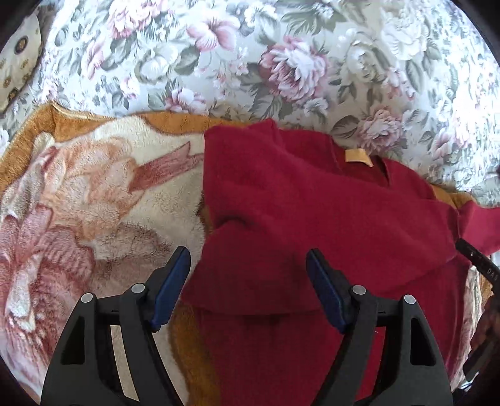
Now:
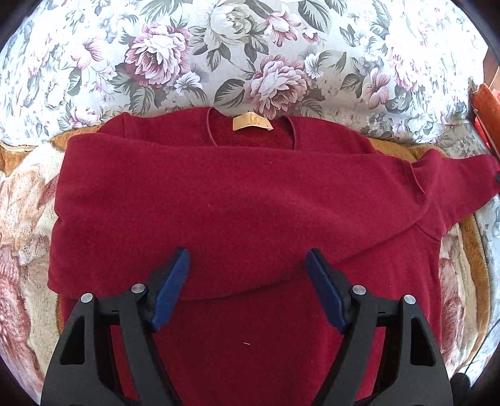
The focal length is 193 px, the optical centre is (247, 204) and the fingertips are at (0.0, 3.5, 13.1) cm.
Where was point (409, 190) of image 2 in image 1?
[453, 231]
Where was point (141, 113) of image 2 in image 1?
[261, 120]
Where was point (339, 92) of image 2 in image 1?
[417, 144]
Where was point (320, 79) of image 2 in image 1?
[408, 132]
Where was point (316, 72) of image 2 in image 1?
[408, 126]
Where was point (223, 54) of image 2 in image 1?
[351, 92]
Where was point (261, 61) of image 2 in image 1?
[375, 108]
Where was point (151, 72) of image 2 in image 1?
[285, 84]
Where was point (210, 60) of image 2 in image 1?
[341, 93]
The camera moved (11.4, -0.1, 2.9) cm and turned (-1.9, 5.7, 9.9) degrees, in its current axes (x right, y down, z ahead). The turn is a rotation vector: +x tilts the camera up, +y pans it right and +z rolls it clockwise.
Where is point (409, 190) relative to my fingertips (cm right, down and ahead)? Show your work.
Same point in image 1: (453, 231)
Lens distortion: too large to triangulate
Estimated depth ≈ 16.1 cm
Right of the camera ≈ 18.4 cm
Down from the camera ≈ -1.5 cm
Offset = (right, down, depth) - fingertips = (18.4, -1.5, 16.1) - (0.0, 3.5, 13.1) = (18.4, -5.0, 3.0) cm
Between the fingers? no
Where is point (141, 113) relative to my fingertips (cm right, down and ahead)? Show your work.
Same point in image 1: (261, 120)
Lens distortion: too large to triangulate
Estimated depth ≈ 20.3 cm
Right of the camera ≈ -13.8 cm
Down from the camera ≈ -11.8 cm
Offset = (right, down, depth) - fingertips = (-13.8, -11.8, 20.3) - (0.0, 3.5, 13.1) = (-13.8, -15.3, 7.2) cm
Between the fingers? no
